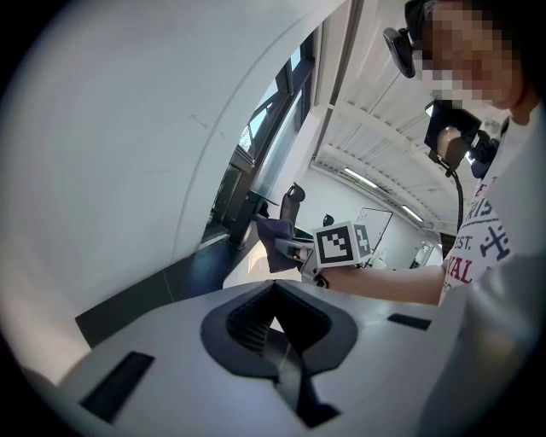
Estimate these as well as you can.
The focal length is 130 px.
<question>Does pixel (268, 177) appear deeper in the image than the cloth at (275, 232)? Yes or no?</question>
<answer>Yes.</answer>
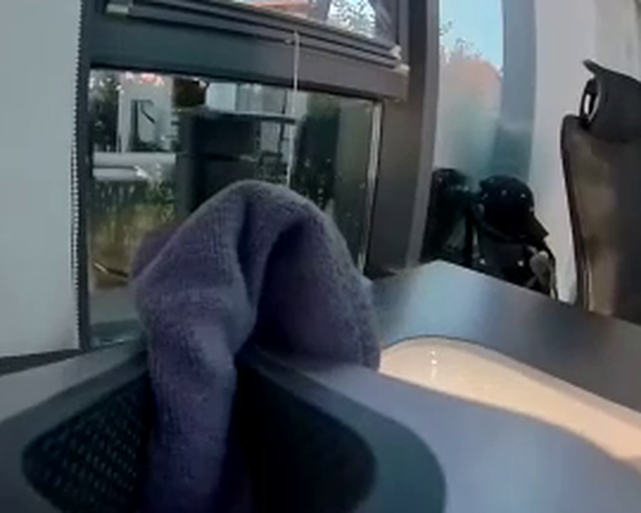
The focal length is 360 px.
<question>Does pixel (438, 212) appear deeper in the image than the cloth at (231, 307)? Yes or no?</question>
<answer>Yes.</answer>
